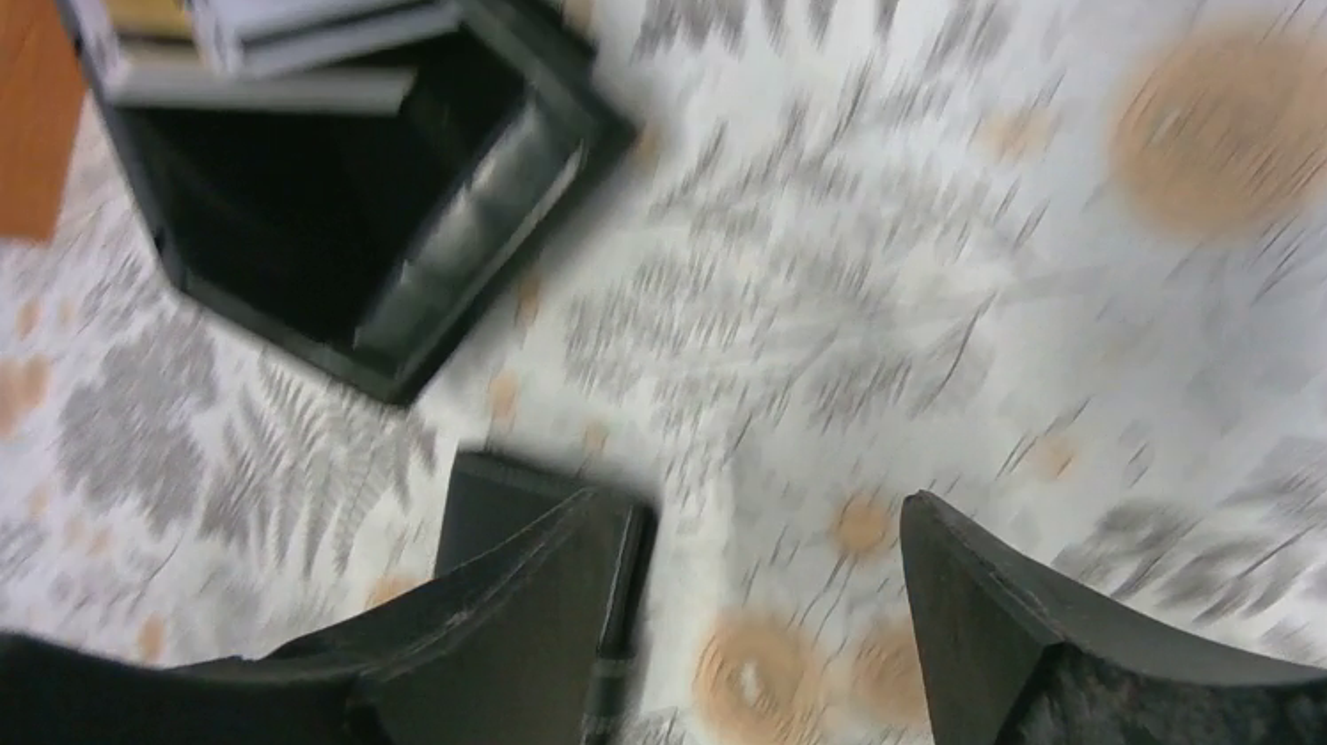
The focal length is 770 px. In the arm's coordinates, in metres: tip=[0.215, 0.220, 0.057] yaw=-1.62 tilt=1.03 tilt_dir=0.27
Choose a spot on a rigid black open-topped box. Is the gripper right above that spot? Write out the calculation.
Rigid black open-topped box: at (346, 229)
Going straight down, the gripper lands at: (856, 501)
Error right in the image: about -0.175 m
Error up in the image: about 0.094 m
Image right, in the arm's axes = (cos(yaw), sin(yaw)) = (cos(-1.62), sin(-1.62)) = (-0.049, -0.999)
Image up, in the arm's axes = (-sin(yaw), cos(yaw)) = (0.999, -0.049)
Move = error right * image right + error up * image up = -0.175 * (-0.049, -0.999) + 0.094 * (0.999, -0.049) = (0.102, 0.170) m
New position = tip + move = (0.215, 0.220) + (0.102, 0.170) = (0.317, 0.390) m
Distance to move = sqrt(0.102^2 + 0.170^2) = 0.198 m
Lined up (within 0.02 m)? 0.198 >= 0.02, so no
